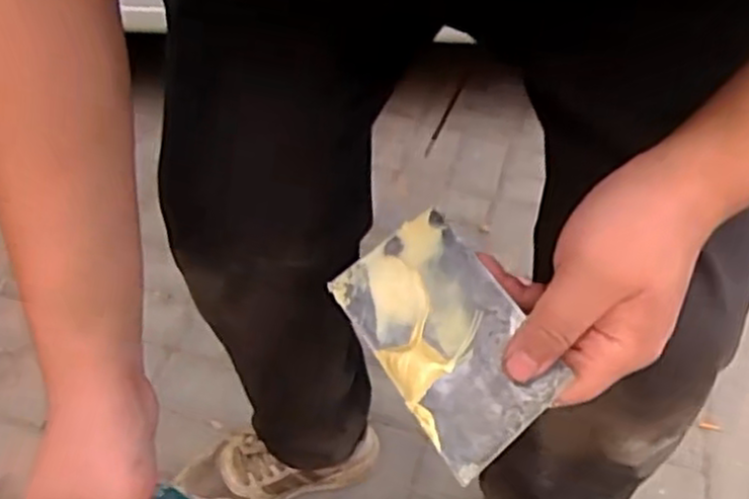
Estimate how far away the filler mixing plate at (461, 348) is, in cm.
38.7
